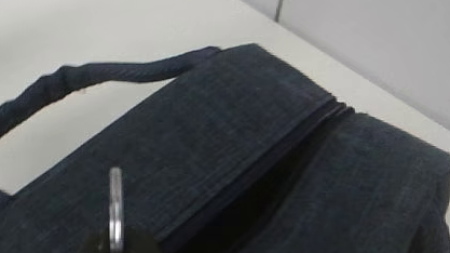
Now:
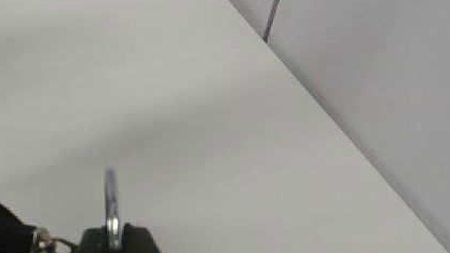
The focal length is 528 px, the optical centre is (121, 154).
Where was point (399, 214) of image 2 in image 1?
[421, 122]
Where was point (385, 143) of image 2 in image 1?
[397, 77]
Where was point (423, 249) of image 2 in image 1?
[445, 140]
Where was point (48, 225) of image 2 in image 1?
hidden
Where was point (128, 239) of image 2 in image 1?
on the gripper
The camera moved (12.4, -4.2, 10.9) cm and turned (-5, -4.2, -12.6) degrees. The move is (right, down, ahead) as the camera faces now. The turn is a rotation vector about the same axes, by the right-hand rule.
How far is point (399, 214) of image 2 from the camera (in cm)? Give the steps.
Match in image 1: (421, 122)
Lens distortion: small
With the camera's turn undone = (421, 122) rotated by (5, 4.2, 12.6) degrees = (480, 147)
Parallax in x = 480 − 399 = 81 px
Pixels from centre = 480 − 121 = 359 px
Depth = (focal length × move right − pixels from centre × move ahead) / parallax = (528 × 12.4 − 359 × 10.9) / 81 = (6547.2 − 3913.1) / 81 = 2634.1 / 81 = 32.5 cm
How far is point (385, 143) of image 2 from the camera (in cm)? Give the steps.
Match in image 1: (397, 77)
Lens distortion: small
With the camera's turn undone = (397, 77) rotated by (5, 4.2, 12.6) degrees = (468, 96)
Parallax in x = 468 − 385 = 83 px
Pixels from centre = 468 − 121 = 347 px
Depth = (focal length × move right − pixels from centre × move ahead) / parallax = (528 × 12.4 − 347 × 10.9) / 83 = (6547.2 − 3782.3) / 83 = 2764.9 / 83 = 33.3 cm
